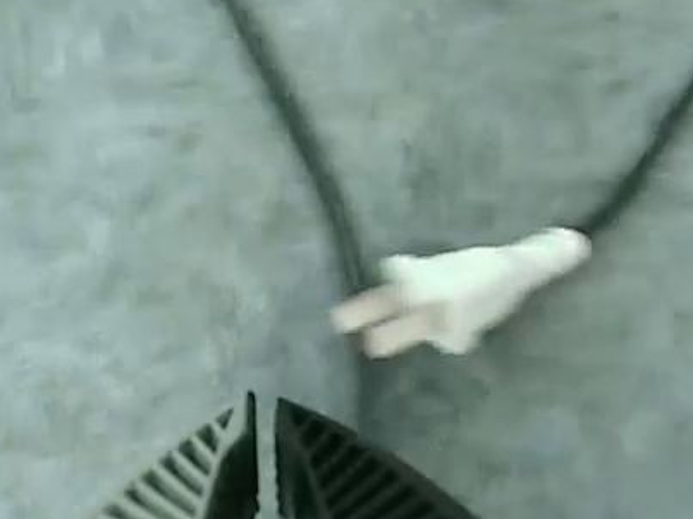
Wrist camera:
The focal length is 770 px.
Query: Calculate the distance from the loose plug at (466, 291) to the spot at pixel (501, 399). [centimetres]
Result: 3.0
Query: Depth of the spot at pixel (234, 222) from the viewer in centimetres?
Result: 16.5
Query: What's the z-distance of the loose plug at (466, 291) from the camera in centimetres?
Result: 14.4
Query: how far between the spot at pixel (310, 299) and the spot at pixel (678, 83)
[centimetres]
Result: 9.7
